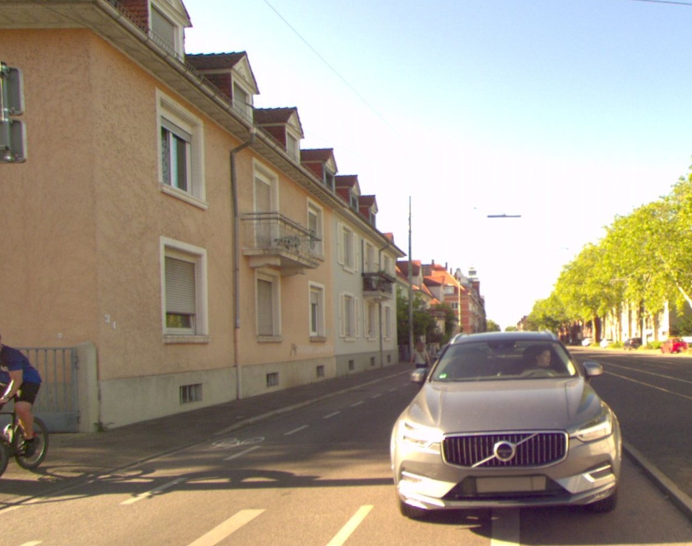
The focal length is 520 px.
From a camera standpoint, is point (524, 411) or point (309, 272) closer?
point (524, 411)

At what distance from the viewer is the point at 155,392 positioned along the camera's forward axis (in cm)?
1211

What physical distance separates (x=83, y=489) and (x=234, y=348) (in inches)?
310

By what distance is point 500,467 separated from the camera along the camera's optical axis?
11.2 feet

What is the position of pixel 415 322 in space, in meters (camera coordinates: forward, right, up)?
(40.62, 5.52, -3.75)

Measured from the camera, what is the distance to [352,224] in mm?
26526

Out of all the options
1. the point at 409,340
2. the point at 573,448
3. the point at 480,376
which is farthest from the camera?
the point at 409,340

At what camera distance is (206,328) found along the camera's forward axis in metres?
14.1

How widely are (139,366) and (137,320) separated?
3.01 feet

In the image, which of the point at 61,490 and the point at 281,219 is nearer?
the point at 61,490

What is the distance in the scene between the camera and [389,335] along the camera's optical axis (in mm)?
33545

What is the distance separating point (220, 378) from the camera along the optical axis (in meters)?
14.4

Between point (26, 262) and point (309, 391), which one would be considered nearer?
point (26, 262)

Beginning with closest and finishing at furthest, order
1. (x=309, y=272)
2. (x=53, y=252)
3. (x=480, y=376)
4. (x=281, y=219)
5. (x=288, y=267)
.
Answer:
(x=480, y=376) < (x=53, y=252) < (x=281, y=219) < (x=288, y=267) < (x=309, y=272)

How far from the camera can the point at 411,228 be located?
39.7 m

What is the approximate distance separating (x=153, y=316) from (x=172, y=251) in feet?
5.22

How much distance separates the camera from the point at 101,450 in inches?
385

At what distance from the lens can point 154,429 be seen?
11.4 meters

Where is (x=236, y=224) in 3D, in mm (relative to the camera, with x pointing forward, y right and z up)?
(15826, -2647, 1199)

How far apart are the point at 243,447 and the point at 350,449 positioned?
2.00 meters

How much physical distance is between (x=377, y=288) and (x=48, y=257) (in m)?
20.4

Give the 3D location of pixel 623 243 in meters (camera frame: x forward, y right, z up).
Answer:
(44.19, 25.42, 3.19)

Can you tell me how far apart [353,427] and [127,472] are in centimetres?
400
